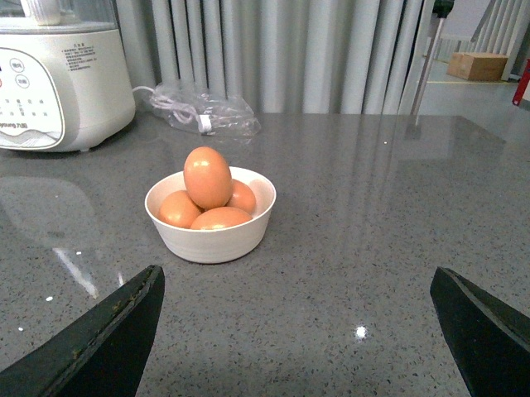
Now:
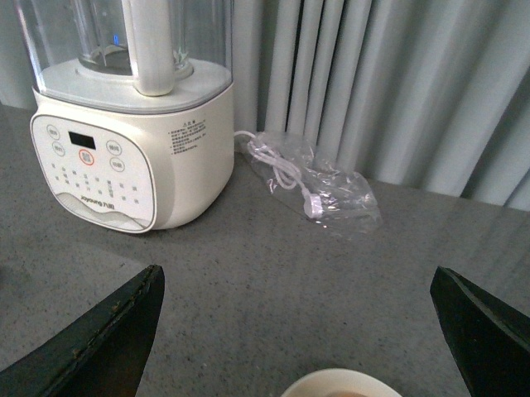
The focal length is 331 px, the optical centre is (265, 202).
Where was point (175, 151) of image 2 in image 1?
[72, 68]
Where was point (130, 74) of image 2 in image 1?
[23, 17]
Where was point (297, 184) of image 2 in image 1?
[193, 116]
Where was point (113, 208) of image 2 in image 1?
[26, 127]
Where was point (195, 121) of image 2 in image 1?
[84, 45]
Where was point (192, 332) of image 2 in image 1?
[104, 193]
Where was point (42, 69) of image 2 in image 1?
out of view
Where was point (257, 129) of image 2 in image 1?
[156, 84]
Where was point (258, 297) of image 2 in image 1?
[159, 172]
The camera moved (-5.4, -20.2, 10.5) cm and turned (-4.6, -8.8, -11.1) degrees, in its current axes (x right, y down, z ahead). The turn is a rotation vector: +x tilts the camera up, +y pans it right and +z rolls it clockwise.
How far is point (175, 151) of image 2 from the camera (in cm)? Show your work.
In image 1: (72, 68)
Lens distortion: small
With the camera's turn undone = (72, 68) rotated by (4.6, 8.8, 11.1) degrees = (159, 17)
Disparity in y = 17 - 151 = -134 px
Pixels from centre = 17 - 202 = -185 px
Depth = (focal length · move down - pixels from centre · move ahead) / disparity = (331 · (-20.2) - (-185) · 10.5) / (-134) = (-6686.2 - (-1942.5)) / (-134) = -4743.7 / (-134) = 35.4 cm
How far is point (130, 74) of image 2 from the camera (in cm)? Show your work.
In image 1: (23, 17)
Lens distortion: small
With the camera's turn undone = (23, 17) rotated by (4.6, 8.8, 11.1) degrees = (123, -39)
Disparity in y = -39 - 74 = -113 px
Pixels from centre = -39 - 202 = -241 px
Depth = (focal length · move down - pixels from centre · move ahead) / disparity = (331 · (-20.2) - (-241) · 10.5) / (-113) = (-6686.2 - (-2530.5)) / (-113) = -4155.7 / (-113) = 36.8 cm
